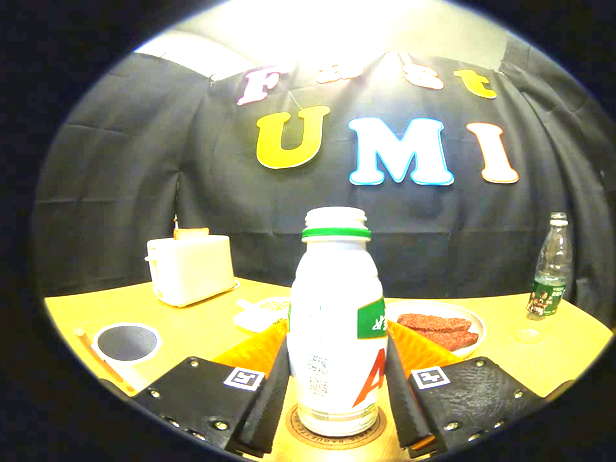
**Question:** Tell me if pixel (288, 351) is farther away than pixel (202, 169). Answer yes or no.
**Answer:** no

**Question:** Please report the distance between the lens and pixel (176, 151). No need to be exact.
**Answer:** around 94 centimeters

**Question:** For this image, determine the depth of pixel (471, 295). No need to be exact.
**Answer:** around 49 centimeters

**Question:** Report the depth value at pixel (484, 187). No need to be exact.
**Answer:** around 48 centimeters

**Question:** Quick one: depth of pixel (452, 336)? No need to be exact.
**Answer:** around 22 centimeters

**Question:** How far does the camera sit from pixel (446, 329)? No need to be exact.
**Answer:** around 25 centimeters

